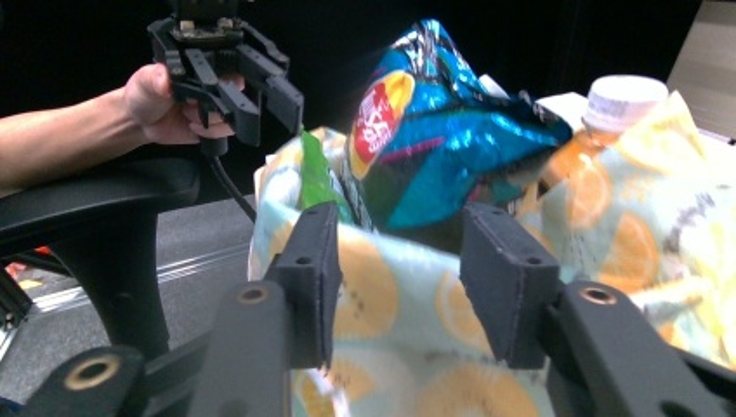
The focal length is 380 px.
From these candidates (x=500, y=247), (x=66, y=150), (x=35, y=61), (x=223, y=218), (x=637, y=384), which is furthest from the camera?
(x=223, y=218)

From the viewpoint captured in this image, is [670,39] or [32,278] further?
[32,278]

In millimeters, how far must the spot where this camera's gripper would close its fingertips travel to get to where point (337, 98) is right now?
1286

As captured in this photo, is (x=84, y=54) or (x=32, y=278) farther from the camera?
(x=32, y=278)

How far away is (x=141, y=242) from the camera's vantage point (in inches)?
15.93

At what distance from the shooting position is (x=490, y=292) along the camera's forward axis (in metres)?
0.09

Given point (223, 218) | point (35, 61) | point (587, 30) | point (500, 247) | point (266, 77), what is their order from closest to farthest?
point (500, 247) < point (266, 77) < point (35, 61) < point (587, 30) < point (223, 218)

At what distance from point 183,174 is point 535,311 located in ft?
1.30

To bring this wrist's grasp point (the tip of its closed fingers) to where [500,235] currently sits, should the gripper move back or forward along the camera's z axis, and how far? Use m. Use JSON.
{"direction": "back", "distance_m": 0.026}

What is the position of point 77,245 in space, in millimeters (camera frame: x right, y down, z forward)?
(-289, 38, 372)

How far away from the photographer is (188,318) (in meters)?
1.20

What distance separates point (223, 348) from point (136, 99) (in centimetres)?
34.6

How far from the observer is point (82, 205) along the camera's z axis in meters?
0.35

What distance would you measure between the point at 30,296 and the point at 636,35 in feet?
7.33

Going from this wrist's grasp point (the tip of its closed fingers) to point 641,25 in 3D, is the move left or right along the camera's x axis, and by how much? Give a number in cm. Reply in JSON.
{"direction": "right", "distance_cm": 84.7}

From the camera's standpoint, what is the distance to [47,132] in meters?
0.37

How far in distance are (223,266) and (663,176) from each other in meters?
1.42

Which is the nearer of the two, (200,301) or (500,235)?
(500,235)

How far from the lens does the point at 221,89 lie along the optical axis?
231 mm

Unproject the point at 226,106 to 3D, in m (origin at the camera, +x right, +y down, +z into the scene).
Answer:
(-0.087, -0.062, 0.232)

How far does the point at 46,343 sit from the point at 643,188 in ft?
5.16

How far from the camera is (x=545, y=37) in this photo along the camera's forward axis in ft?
4.74

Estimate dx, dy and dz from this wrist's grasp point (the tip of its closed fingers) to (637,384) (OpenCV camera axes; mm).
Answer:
(27, 17, -62)

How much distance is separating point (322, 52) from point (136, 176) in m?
0.97

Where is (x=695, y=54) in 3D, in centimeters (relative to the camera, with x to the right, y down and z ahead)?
(119.8, -55.8, 137.0)

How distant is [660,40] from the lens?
113.4 cm

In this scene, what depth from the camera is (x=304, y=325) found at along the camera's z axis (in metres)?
0.07
